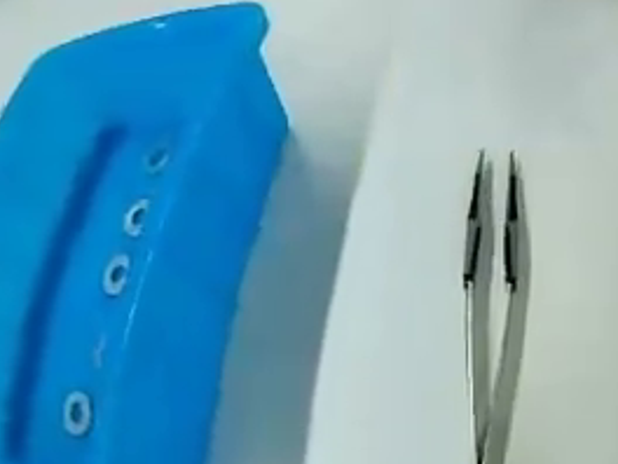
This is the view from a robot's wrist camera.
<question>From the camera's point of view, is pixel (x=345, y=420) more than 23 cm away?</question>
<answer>no</answer>
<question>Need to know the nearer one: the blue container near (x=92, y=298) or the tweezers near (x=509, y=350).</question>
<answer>the tweezers</answer>
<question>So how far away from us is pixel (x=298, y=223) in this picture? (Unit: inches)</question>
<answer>6.7 in</answer>
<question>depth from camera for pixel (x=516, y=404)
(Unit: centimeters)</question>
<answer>12.0 cm</answer>
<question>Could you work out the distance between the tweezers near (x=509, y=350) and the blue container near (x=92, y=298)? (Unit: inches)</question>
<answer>6.0 in</answer>
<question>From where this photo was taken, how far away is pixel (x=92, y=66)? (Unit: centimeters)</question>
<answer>19.0 cm</answer>
